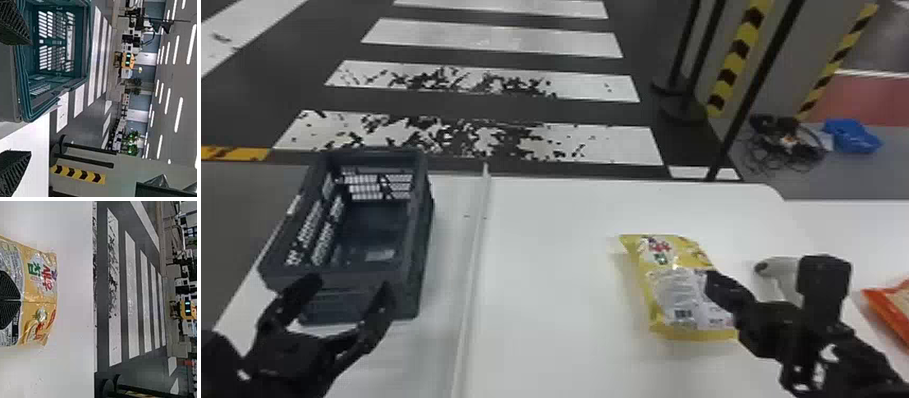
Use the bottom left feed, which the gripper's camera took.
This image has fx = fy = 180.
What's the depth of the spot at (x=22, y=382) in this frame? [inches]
About 12.0 inches
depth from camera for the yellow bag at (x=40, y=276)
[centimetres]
About 27.9 centimetres
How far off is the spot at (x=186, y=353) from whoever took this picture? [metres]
About 5.859 metres
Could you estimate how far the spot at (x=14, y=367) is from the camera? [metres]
About 0.292 metres
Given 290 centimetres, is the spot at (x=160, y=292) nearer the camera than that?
No
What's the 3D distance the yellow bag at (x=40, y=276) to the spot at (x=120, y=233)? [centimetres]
About 302.7 centimetres
